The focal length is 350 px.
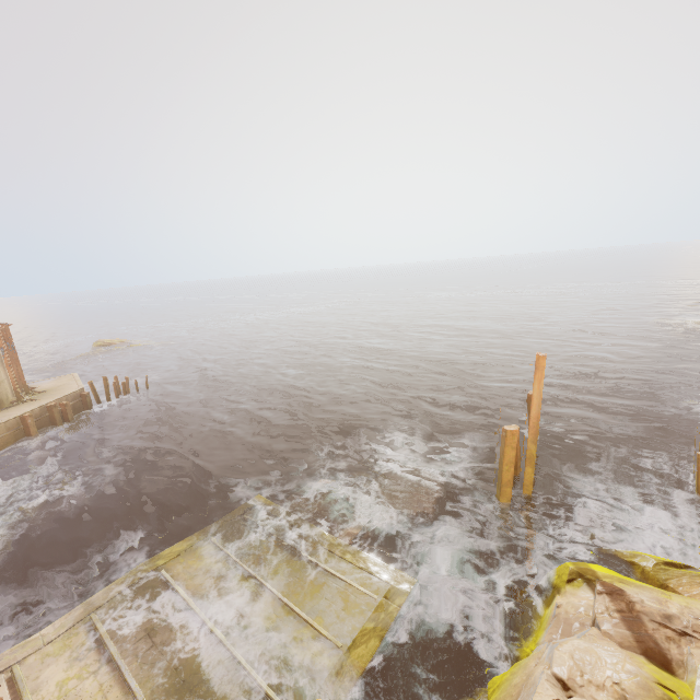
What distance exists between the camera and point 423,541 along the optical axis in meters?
11.7

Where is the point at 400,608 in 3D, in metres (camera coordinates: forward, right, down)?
(8.88, 1.29, 6.56)

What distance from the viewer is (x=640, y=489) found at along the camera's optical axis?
44.7 feet

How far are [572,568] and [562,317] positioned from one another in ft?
154

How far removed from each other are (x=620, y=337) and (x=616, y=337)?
36cm

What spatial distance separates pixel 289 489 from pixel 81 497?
9.30 meters

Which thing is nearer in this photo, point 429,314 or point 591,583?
point 591,583

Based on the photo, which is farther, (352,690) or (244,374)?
(244,374)

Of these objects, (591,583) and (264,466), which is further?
(264,466)

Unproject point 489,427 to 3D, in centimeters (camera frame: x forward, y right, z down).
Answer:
(1950, 777, 430)

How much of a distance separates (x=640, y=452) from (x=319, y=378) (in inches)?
849

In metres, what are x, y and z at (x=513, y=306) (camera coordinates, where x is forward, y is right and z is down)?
(61.44, 28.70, -7.58)

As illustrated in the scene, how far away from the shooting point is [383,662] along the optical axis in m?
8.29

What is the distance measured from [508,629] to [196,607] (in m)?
8.00

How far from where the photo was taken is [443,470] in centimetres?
1552

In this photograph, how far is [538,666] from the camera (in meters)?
6.62

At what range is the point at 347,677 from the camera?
7438mm

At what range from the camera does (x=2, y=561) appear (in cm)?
1206

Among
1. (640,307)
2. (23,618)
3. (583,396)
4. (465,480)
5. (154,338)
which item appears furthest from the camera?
(154,338)

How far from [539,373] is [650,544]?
20.8 feet

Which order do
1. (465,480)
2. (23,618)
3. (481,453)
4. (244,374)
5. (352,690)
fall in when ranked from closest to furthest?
(352,690), (23,618), (465,480), (481,453), (244,374)

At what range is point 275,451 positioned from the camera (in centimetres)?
1881

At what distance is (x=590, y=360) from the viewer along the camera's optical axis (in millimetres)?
29391
